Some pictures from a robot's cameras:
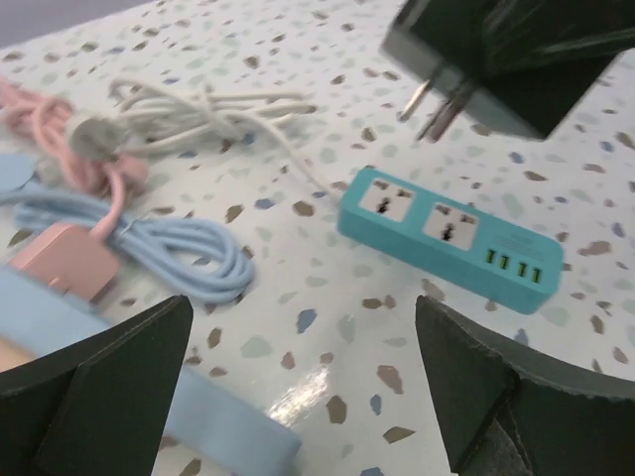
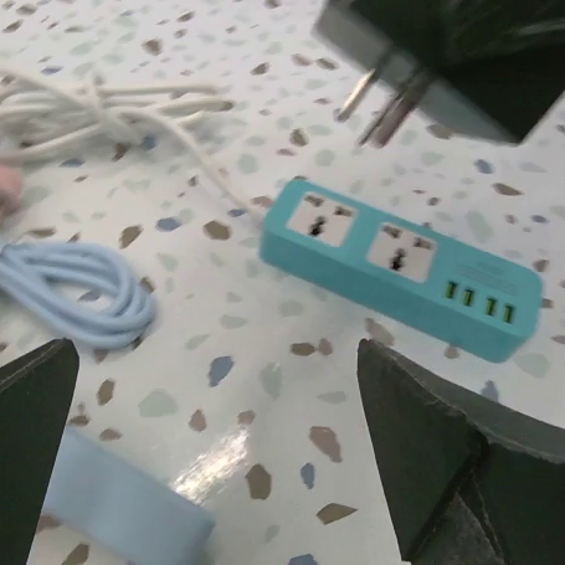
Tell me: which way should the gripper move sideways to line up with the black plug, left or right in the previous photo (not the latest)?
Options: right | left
right

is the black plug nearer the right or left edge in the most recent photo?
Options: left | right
right

